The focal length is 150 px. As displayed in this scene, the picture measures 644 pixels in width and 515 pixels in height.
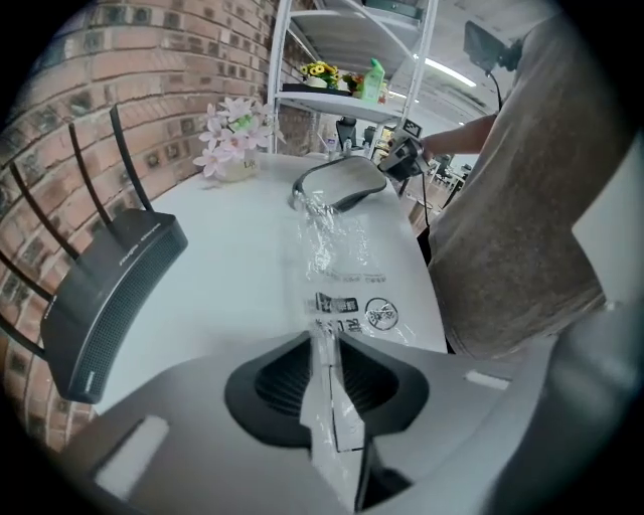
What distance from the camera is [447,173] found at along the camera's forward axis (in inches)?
124.90

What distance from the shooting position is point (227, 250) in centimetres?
18.2

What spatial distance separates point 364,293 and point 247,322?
13.0 cm

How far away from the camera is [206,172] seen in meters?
0.247

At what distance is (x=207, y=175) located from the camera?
0.252 metres

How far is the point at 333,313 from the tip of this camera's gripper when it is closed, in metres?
0.040

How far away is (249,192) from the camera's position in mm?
295

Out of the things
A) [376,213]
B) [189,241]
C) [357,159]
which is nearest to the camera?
[189,241]

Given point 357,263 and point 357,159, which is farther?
point 357,159

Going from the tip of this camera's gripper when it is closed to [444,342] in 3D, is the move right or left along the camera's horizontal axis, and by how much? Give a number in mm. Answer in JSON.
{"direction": "right", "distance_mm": 137}

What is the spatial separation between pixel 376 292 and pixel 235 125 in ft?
1.265

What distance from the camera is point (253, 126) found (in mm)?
239

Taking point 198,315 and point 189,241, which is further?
point 189,241

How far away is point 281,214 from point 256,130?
0.654 ft

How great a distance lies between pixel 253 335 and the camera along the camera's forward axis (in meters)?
0.122

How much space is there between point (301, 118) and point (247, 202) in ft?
3.810

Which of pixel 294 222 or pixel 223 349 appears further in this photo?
pixel 294 222

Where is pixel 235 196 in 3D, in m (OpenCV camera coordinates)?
(-0.177, -0.121, 0.278)

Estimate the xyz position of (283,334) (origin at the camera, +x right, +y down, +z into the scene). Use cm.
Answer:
(-3.5, 7.3, 12.8)

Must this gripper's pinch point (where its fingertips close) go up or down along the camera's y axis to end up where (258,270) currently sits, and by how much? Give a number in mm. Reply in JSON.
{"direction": "up", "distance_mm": 36}

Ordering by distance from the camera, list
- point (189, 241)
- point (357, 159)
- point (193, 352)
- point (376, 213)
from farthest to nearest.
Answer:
point (357, 159)
point (376, 213)
point (189, 241)
point (193, 352)

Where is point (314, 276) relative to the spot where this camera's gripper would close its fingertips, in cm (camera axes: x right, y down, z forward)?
(-1.6, -2.8, 6.7)

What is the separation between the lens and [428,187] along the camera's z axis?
3.165 metres

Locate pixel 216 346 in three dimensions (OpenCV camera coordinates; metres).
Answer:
(-0.094, 0.082, 0.108)

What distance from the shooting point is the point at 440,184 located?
133.56 inches

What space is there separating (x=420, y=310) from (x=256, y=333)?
186 mm

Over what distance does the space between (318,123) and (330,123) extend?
75.1 cm
